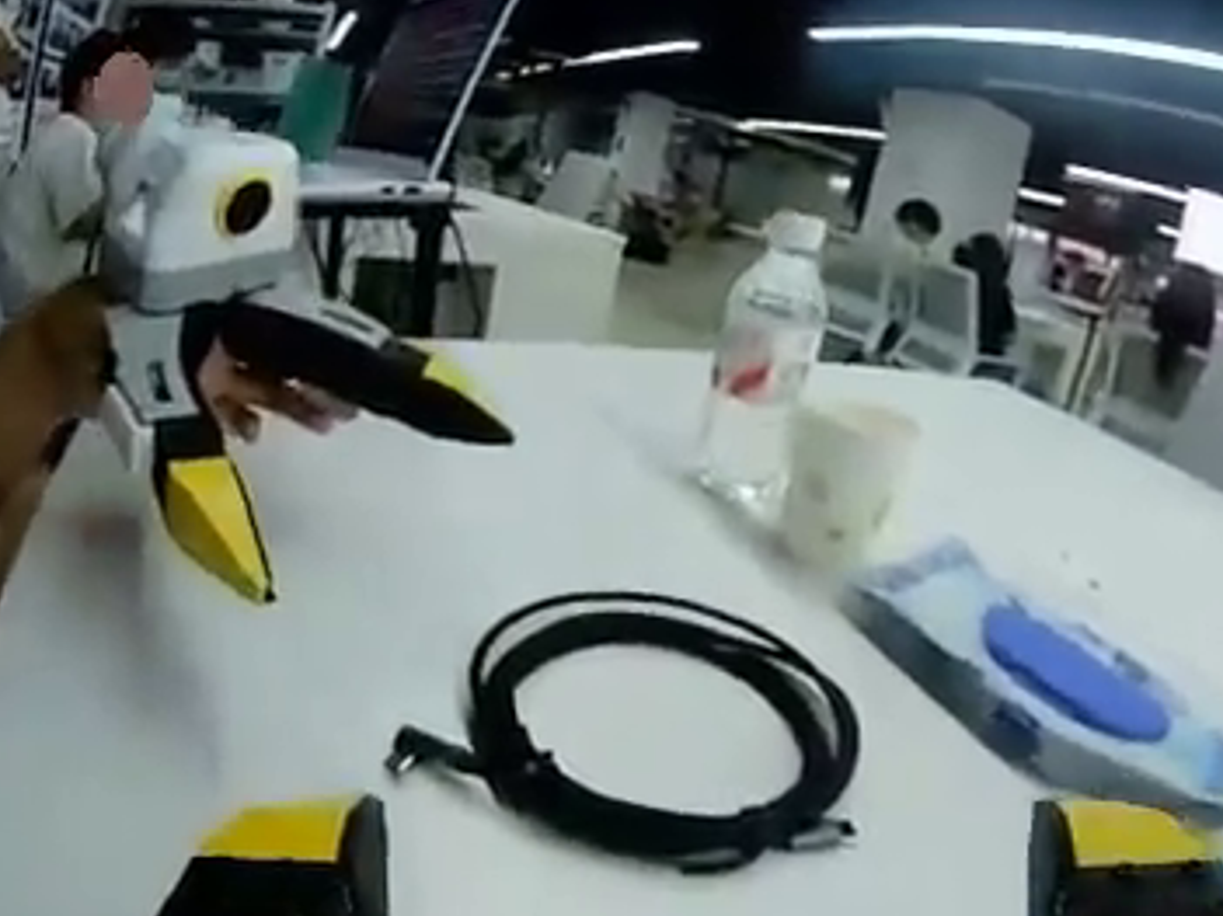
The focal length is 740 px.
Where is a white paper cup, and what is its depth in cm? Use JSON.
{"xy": [848, 447], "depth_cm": 35.9}
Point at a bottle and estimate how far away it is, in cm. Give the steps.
Pixel: (778, 301)
Opposite edges: (719, 348), (807, 370)
Size in the image = √((807 − 719)² + (370 − 348)²) = 91 px
Physical size ≈ 5.3 cm
Distance from the camera = focal length × physical size / size in the image = 740 × 5.3 / 91 = 43.1 cm
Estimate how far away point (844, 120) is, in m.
4.82
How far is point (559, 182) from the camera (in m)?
2.82
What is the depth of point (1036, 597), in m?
0.38
